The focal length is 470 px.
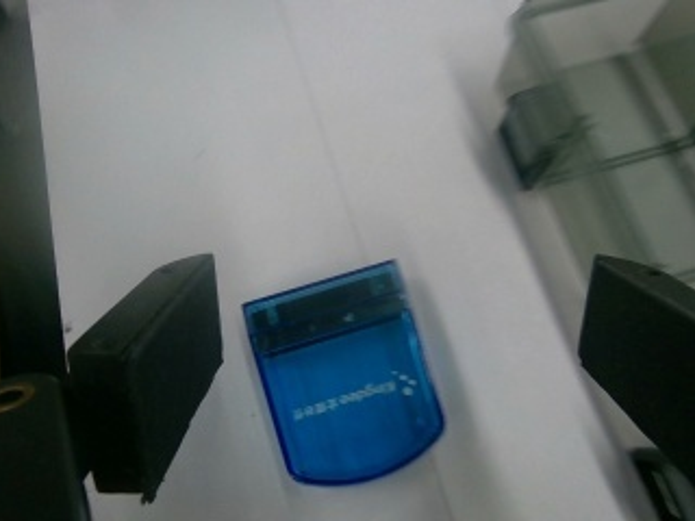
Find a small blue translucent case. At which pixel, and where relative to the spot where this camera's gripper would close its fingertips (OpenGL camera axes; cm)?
(348,367), offset (-1.0, -2.3, -2.7)

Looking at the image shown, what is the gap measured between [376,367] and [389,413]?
0.044 feet

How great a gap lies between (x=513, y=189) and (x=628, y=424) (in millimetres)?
89

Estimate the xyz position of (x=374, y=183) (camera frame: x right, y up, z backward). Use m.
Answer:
(0.011, 0.030, -0.181)

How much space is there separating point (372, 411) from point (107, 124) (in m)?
0.15

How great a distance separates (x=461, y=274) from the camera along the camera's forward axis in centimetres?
16.9

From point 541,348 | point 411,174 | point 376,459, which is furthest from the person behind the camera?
point 411,174

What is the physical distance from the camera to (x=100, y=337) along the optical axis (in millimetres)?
68

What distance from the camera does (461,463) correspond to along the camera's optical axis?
5.91 inches

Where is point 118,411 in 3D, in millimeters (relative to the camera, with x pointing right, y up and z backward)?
(-32, -21, -65)

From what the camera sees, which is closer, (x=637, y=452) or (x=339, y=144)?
(x=637, y=452)

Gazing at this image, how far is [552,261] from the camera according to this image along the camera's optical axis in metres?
0.17

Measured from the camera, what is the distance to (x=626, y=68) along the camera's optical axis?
19.0cm

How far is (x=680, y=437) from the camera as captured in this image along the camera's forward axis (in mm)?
72

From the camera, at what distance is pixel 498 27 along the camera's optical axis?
201 millimetres

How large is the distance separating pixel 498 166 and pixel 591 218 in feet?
0.15

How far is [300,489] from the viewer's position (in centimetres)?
15.0
